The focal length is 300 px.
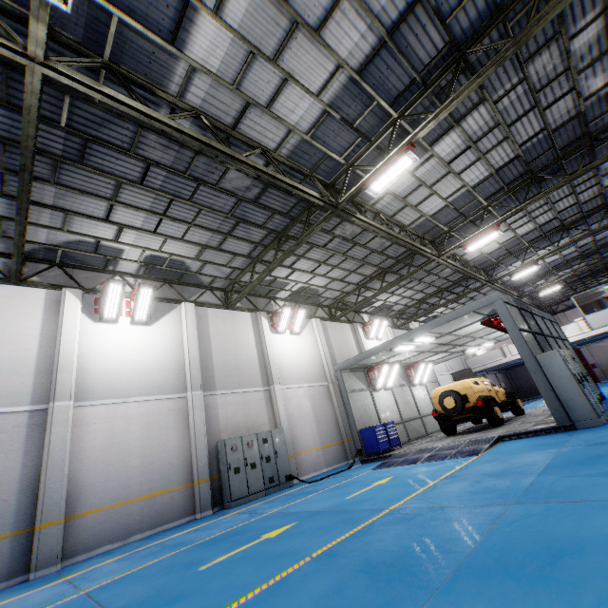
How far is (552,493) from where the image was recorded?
4.24m

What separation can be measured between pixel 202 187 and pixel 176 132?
2.91 m

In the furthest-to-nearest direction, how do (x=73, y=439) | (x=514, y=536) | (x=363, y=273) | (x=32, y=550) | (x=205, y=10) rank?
(x=363, y=273), (x=73, y=439), (x=32, y=550), (x=205, y=10), (x=514, y=536)

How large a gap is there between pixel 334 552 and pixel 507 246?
1986 centimetres

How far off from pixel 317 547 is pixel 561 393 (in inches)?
342

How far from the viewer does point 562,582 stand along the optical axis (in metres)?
2.34

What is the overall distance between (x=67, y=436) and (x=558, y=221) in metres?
24.1

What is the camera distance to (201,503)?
1016cm

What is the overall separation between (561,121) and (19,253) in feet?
58.0

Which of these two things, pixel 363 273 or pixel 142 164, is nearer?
pixel 142 164

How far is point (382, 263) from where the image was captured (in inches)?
658

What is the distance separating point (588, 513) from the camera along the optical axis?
337 cm

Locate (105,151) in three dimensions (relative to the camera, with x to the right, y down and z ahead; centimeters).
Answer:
(-508, -391, 780)

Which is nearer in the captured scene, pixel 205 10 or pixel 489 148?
pixel 205 10

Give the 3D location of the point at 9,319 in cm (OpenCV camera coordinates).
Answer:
(-901, 48, 929)

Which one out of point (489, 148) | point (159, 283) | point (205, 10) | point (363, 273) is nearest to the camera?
point (205, 10)

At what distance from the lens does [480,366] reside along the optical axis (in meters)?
29.6

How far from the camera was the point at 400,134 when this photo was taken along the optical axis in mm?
9391

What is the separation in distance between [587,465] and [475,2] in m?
9.57

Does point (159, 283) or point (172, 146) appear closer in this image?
point (172, 146)

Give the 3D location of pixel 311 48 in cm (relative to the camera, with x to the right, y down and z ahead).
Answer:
(16, -571, 680)

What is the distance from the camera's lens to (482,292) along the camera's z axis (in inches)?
994

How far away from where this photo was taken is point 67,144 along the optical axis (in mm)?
7445
